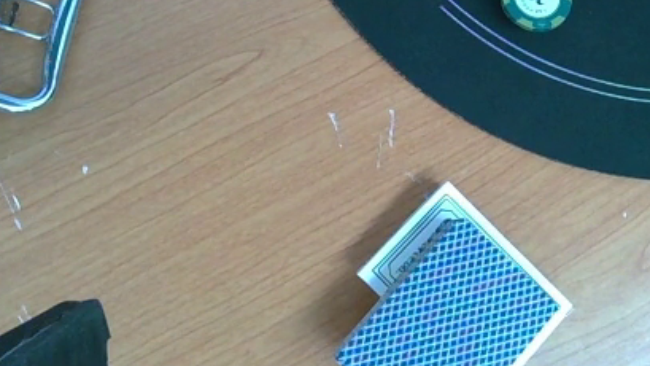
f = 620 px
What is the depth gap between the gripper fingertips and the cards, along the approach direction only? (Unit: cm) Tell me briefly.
Something like 14.2 centimeters.
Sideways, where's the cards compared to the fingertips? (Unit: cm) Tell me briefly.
Maybe 2.5 centimeters to the right.
